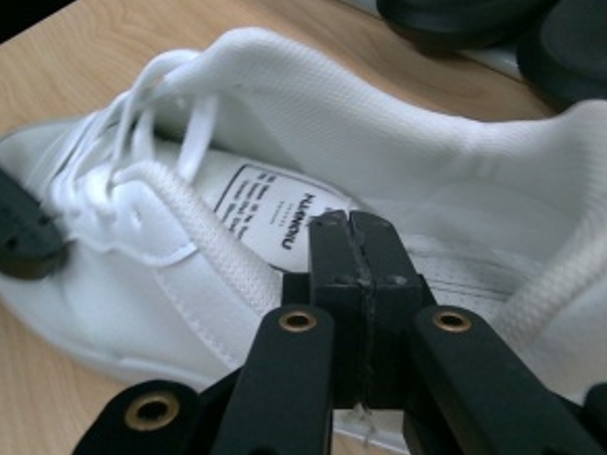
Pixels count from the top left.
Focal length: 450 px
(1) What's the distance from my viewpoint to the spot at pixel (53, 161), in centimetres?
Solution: approx. 15.9 centimetres
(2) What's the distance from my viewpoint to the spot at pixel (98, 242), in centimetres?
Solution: approx. 13.1 centimetres
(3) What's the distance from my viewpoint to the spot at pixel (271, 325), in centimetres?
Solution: approx. 6.9 centimetres
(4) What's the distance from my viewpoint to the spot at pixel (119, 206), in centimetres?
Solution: approx. 11.7 centimetres
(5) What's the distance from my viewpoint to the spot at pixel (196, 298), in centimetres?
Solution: approx. 10.4 centimetres
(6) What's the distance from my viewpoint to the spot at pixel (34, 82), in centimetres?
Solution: approx. 36.0 centimetres
